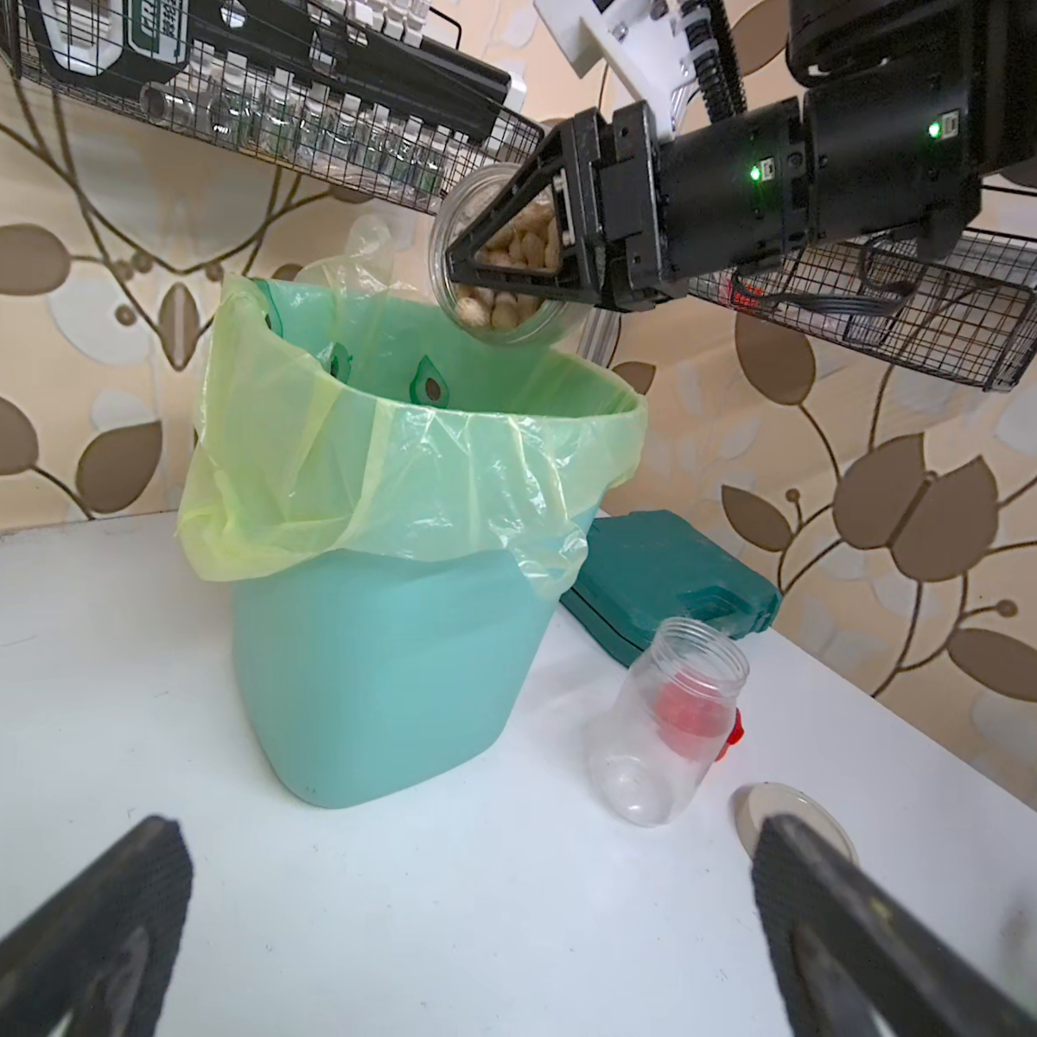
toward the smooth mint-green plastic bin at pixel (391, 516), the camera-relative depth direction for the lid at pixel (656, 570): closer
The vertical direction in the picture that takes the smooth mint-green plastic bin at pixel (391, 516) to the jar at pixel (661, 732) is down.
To place the lid at the smooth mint-green plastic bin at pixel (391, 516), the robot would have to move it horizontally to the left in the image.
